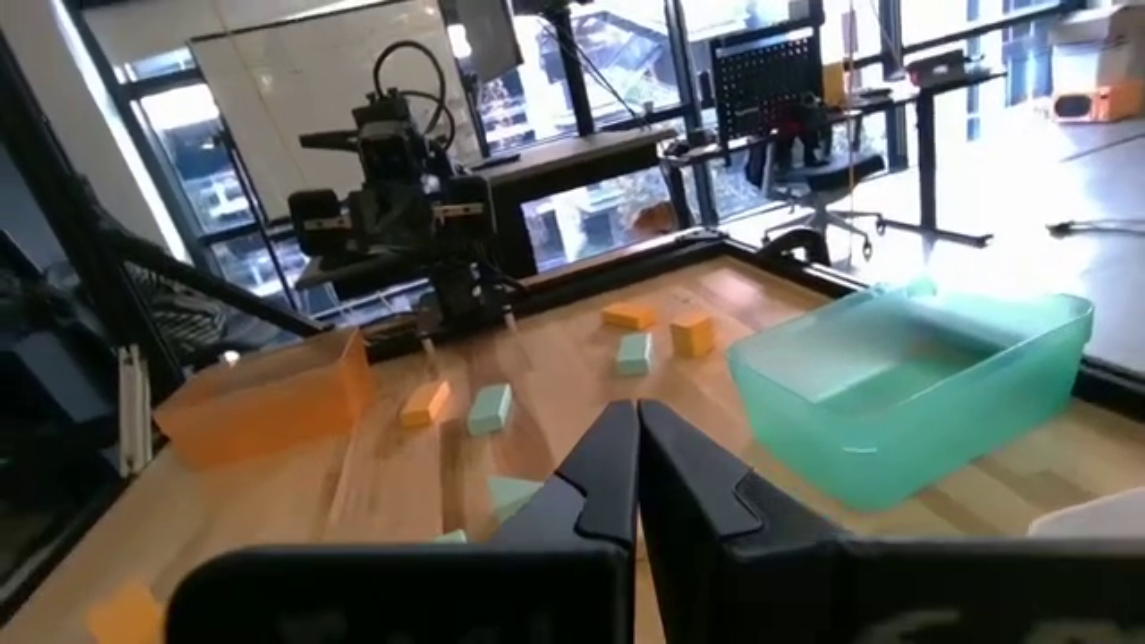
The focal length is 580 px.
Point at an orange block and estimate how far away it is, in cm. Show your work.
Pixel: (423, 408)
Edge pixels: (410, 426), (440, 382)
Size in pixels = sqrt((440 - 410)**2 + (426 - 382)**2) = 53 px
Physical size ~ 5.4 cm
Distance from the camera = focal length * physical size / size in pixels = 580 * 5.4 / 53 = 59.1 cm
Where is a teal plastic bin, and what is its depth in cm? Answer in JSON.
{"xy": [900, 381], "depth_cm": 42.4}
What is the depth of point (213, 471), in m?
0.554
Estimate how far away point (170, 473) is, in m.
0.572
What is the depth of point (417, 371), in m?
0.671
